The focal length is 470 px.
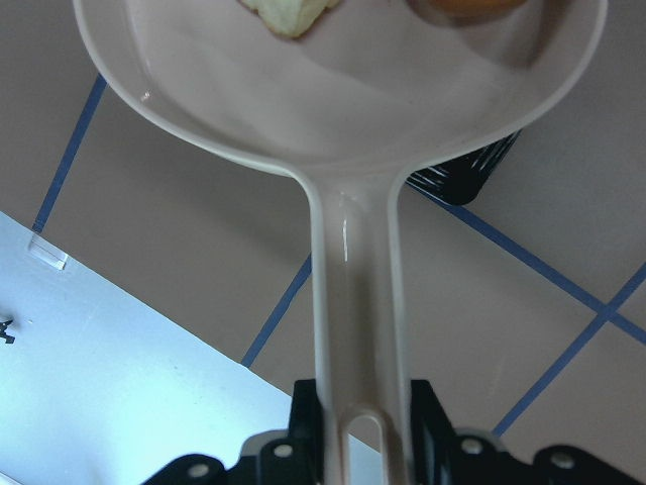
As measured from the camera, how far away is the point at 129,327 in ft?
4.347

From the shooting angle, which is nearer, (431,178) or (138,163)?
(431,178)

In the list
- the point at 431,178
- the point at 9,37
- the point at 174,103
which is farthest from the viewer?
the point at 9,37

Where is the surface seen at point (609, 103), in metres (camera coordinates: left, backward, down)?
(-0.219, -0.360, -0.109)

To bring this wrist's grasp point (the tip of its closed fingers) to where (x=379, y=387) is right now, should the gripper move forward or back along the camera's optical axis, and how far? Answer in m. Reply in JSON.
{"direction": "back", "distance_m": 0.021}

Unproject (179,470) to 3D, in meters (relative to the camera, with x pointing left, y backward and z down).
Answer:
(0.032, -0.103, 0.050)

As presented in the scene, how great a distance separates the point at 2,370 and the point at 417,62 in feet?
5.450

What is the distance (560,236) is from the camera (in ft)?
1.278

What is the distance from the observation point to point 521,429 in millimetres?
438

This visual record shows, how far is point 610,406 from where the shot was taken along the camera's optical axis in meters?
0.422

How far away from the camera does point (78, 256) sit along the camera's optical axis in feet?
1.460

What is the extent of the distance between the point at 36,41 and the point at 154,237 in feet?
0.635

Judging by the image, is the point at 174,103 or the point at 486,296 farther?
the point at 486,296

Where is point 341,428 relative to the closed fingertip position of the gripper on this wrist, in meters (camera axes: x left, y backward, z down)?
(0.008, 0.025, -0.004)

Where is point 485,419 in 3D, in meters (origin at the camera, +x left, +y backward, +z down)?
(-0.150, -0.439, 0.165)

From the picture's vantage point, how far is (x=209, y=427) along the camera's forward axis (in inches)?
54.68

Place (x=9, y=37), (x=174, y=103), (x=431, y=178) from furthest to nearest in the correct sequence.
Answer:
1. (x=9, y=37)
2. (x=431, y=178)
3. (x=174, y=103)

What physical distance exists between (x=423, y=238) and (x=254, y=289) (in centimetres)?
16.0

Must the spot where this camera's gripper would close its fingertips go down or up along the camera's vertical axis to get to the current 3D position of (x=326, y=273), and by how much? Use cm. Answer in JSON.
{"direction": "up", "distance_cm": 4.8}

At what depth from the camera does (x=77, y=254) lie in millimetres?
444

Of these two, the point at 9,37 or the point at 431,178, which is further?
the point at 9,37

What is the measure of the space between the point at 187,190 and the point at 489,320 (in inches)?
11.49

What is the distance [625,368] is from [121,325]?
1250mm

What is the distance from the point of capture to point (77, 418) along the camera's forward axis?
1.439m

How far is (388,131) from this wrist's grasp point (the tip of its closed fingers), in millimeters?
118

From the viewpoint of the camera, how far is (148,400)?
1.384 metres

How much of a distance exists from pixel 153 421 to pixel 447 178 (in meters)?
1.392
